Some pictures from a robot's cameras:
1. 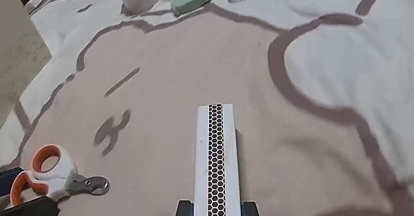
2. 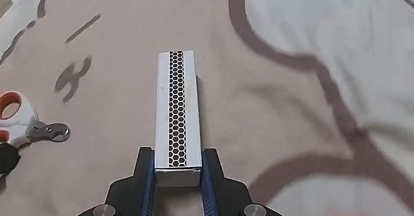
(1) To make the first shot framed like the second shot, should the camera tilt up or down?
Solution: down
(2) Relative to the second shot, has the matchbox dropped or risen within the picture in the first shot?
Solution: dropped
